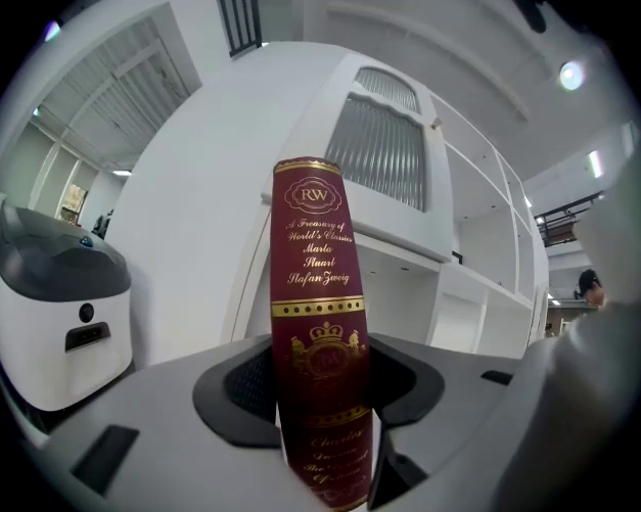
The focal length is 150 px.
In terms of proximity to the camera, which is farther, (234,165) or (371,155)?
(234,165)

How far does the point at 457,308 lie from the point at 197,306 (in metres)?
0.993

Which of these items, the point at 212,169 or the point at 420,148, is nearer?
the point at 420,148

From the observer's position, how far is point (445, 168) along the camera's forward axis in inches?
9.26

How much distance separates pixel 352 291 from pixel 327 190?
6.6 cm

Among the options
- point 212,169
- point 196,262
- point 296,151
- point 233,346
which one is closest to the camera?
point 233,346

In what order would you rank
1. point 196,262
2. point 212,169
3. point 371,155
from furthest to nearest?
point 212,169 > point 196,262 > point 371,155

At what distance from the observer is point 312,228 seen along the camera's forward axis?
0.290ft

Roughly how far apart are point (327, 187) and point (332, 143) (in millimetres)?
170

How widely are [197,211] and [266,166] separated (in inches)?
11.56

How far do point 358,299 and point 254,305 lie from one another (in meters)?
0.142

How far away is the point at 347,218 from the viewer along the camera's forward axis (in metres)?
0.099

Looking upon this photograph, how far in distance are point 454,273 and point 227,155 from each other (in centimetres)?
79.6

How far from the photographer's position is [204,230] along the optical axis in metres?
0.447

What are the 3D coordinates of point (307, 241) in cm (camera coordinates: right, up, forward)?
(-0.7, 0.8, 8.6)

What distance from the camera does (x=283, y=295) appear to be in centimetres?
8.1

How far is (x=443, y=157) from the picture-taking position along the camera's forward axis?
0.788 ft

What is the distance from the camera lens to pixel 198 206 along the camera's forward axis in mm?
456

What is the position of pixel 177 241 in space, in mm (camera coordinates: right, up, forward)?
(-506, 52, 429)

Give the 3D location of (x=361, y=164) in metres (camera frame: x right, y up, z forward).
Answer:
(0.062, 0.140, 0.211)

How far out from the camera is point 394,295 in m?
0.320

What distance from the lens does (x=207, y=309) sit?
0.407 meters

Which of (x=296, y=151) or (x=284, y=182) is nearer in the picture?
(x=284, y=182)
